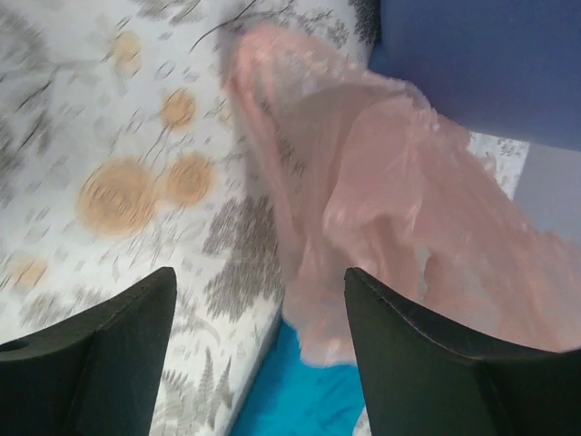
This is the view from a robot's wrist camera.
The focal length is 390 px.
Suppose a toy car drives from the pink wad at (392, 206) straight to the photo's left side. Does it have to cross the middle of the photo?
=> Yes.
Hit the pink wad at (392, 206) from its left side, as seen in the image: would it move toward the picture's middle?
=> No.
